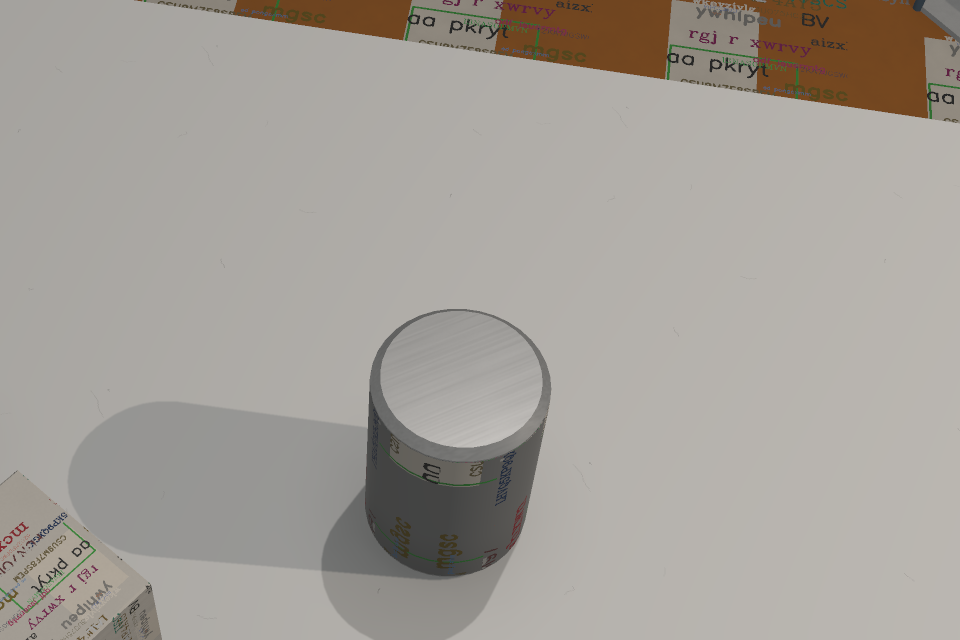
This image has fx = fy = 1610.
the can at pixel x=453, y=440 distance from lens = 25.0 in
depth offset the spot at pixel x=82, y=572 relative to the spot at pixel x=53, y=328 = -10.4 in
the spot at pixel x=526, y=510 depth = 28.4 in
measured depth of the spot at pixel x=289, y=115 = 34.4 in
